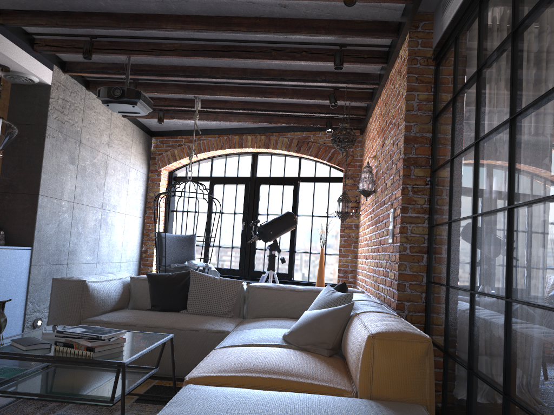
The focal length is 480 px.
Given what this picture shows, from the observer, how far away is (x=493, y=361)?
206 cm

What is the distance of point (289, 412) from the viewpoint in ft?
5.29

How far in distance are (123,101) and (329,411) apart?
11.4ft

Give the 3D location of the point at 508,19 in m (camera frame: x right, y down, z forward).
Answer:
(1.02, -0.85, 2.12)

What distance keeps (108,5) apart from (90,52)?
66 cm

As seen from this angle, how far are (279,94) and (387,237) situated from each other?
2.18m

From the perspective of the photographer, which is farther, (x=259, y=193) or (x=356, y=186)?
(x=259, y=193)

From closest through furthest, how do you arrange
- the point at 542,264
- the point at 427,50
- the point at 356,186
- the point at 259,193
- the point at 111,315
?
the point at 542,264
the point at 427,50
the point at 111,315
the point at 356,186
the point at 259,193

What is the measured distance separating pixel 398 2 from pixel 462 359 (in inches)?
87.3

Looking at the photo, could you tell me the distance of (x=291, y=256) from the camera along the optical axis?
22.3ft

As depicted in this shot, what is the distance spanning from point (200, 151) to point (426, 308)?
15.7ft

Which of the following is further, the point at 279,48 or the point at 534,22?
the point at 279,48

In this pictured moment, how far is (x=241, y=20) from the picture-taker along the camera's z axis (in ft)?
12.1

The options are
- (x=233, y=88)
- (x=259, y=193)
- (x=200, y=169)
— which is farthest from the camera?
(x=200, y=169)

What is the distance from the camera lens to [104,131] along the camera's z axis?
19.2ft

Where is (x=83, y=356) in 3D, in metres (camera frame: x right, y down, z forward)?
(-0.89, 0.67, 2.20)

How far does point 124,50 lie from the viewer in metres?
4.26

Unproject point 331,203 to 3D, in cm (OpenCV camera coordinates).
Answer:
(513, -67, 4480)

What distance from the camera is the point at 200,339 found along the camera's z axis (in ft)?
11.2

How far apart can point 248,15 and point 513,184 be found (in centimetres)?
249

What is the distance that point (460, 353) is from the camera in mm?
2493

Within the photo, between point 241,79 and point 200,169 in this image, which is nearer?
point 241,79

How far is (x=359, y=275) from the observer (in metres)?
5.73
